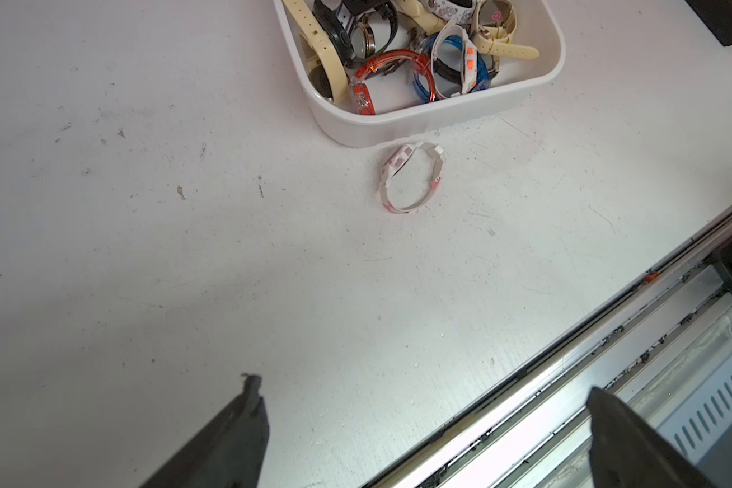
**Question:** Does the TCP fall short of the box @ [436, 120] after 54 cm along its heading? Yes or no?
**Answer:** no

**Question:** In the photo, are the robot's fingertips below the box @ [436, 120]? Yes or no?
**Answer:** yes

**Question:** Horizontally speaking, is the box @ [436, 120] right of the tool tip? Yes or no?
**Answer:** yes

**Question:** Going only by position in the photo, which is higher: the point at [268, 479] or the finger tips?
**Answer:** the finger tips

